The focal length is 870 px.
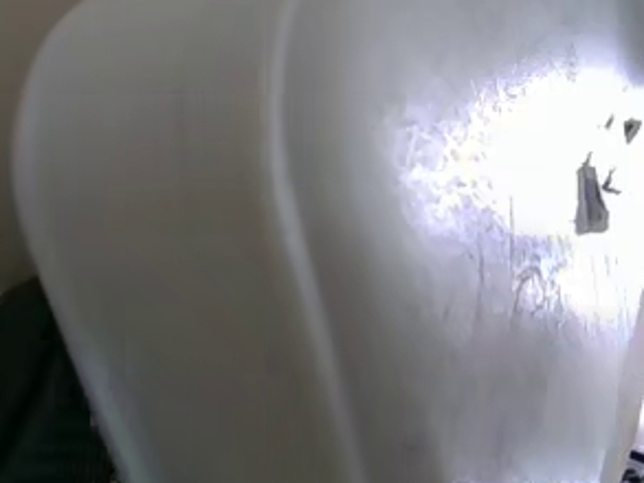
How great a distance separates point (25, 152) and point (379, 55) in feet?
0.090

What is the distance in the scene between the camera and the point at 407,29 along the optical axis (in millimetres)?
75

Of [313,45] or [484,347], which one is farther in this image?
[484,347]

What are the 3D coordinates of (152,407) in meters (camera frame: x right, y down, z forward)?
(-0.013, 0.012, 0.067)

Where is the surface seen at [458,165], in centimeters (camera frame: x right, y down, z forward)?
(1.3, -0.7, 8.4)

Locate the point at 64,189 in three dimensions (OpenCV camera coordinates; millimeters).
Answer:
(-18, -4, 63)

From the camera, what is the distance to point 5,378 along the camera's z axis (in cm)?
6.9

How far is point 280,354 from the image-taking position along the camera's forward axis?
0.062 metres

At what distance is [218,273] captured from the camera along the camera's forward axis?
6.1 cm

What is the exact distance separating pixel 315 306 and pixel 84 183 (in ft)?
0.061

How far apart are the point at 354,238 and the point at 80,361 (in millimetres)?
23

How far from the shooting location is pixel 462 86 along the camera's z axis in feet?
0.284

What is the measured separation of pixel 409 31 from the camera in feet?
0.247

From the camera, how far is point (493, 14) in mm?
96

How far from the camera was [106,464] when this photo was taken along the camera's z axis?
0.261ft

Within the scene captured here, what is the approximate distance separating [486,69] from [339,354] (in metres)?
0.045

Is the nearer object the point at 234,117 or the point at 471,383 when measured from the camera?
the point at 234,117

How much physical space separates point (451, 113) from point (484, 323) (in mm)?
22

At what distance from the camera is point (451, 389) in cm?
7.7
